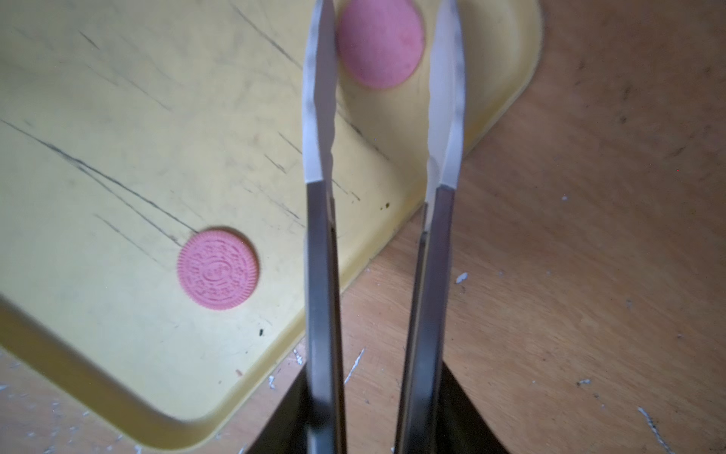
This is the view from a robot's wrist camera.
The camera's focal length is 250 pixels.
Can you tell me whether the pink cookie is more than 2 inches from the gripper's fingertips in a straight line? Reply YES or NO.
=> YES
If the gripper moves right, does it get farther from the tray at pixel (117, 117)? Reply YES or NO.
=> YES
